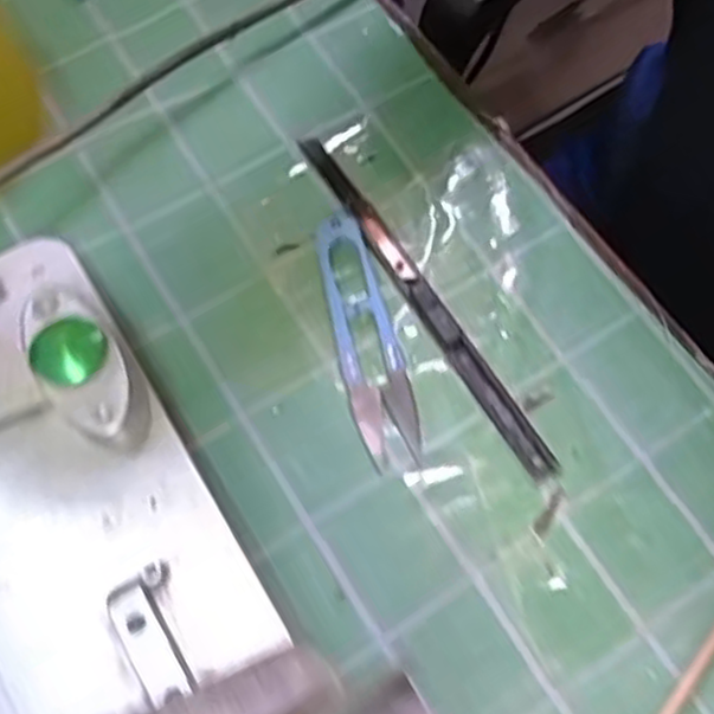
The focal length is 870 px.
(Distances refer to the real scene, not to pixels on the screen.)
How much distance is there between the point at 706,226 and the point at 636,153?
0.180 feet

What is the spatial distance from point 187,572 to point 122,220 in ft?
0.497

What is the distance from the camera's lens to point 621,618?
0.301 meters

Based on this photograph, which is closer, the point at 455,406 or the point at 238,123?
the point at 455,406

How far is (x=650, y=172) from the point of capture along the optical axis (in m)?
0.452

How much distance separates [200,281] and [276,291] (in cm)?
3.1

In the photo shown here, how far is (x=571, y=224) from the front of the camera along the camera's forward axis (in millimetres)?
360

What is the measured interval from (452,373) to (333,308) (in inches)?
2.12

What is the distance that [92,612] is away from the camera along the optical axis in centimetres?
29.0

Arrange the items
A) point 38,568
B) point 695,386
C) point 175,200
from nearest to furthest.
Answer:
1. point 38,568
2. point 695,386
3. point 175,200

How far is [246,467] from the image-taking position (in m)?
0.327

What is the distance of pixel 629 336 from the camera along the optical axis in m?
0.339

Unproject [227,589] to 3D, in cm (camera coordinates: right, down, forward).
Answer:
(-4.1, 7.4, 28.9)

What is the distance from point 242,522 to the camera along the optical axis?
0.321m

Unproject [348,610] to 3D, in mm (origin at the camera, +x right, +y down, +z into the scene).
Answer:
(-2, 85, 300)

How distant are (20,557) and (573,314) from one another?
0.714 ft

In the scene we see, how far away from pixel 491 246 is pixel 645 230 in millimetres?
137

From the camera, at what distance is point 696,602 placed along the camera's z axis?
0.300 meters

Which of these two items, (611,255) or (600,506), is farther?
(611,255)

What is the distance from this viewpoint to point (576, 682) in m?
0.293

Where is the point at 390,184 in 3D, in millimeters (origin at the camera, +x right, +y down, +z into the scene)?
(14, -74, 369)

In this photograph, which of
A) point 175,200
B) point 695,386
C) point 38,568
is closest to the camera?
point 38,568

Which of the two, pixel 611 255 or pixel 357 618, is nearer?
pixel 357 618
